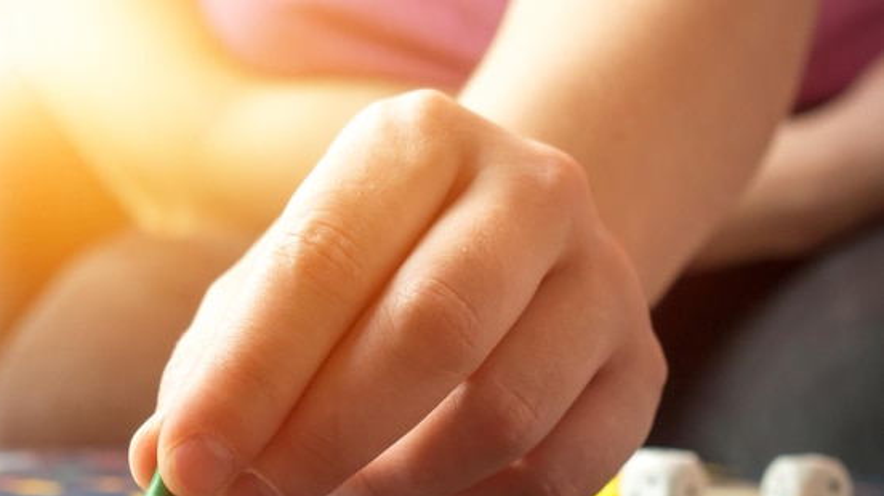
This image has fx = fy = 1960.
[request] how far away is the white die at (806, 490) from the camera in this shot
Use mm. Roughly is fine. Tell me briefly.
[reply] Estimated at 425 millimeters.
[request] how far away is point (534, 234) from the camera in this shot
Use mm. Roughly is fine. Tell me briefly.
[reply] Estimated at 311 millimeters.
[request] how far away is point (180, 442) from the camera in this shot
Use mm. Roughly is fine. Tell me briefly.
[reply] Estimated at 279 millimeters.
